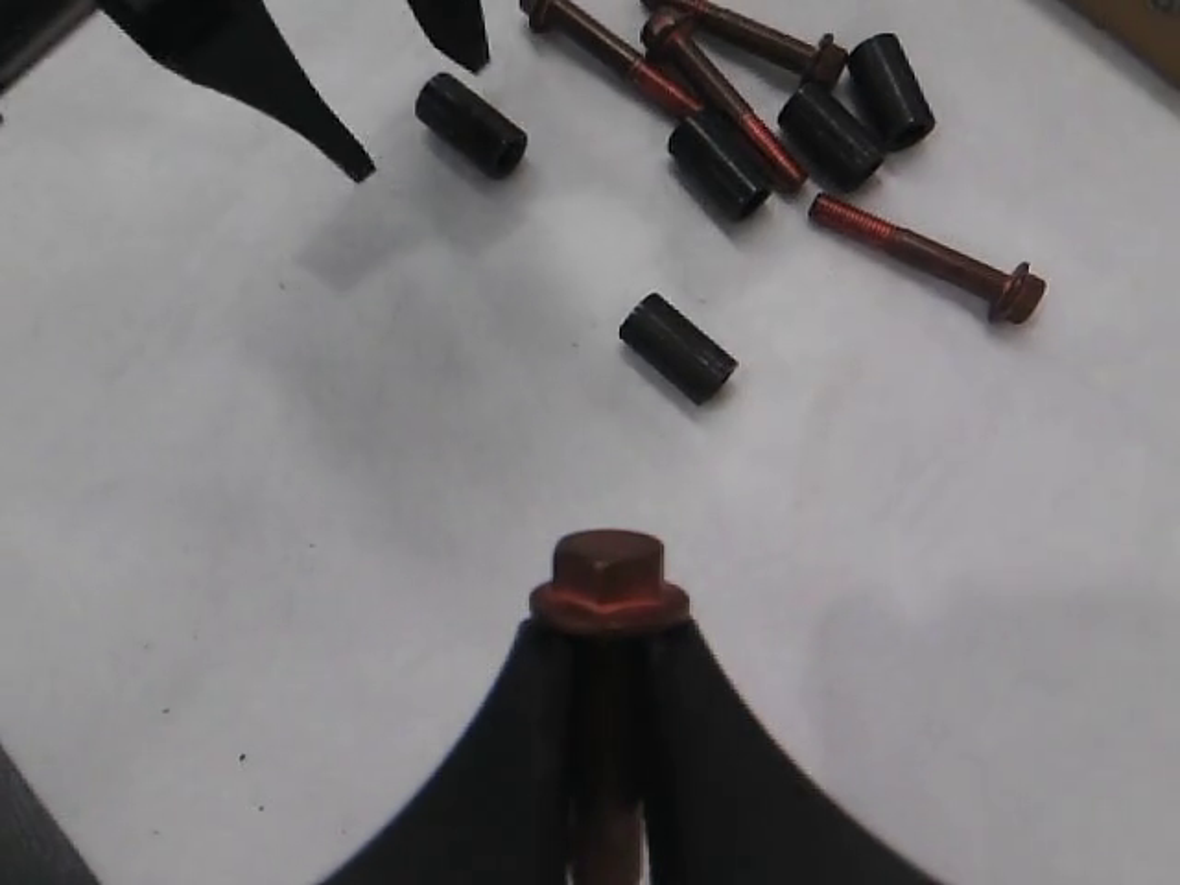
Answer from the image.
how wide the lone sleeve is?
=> 1.7 cm
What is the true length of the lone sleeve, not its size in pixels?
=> 3.7 cm
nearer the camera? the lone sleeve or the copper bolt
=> the copper bolt
